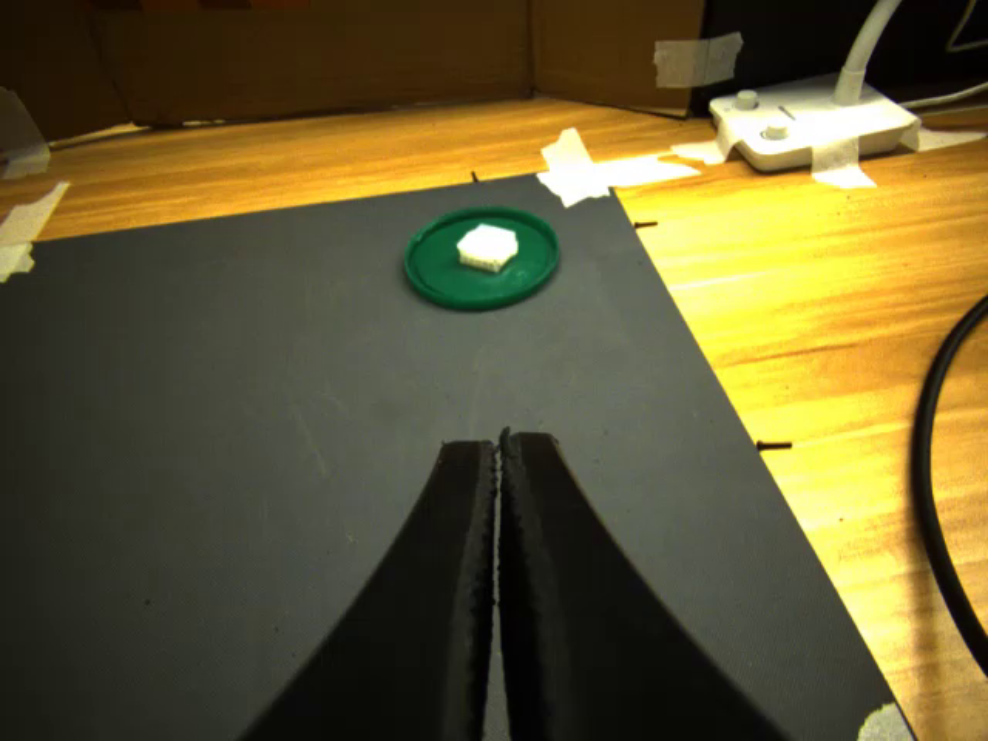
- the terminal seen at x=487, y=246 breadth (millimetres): 27
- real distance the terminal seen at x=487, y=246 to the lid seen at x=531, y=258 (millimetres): 21
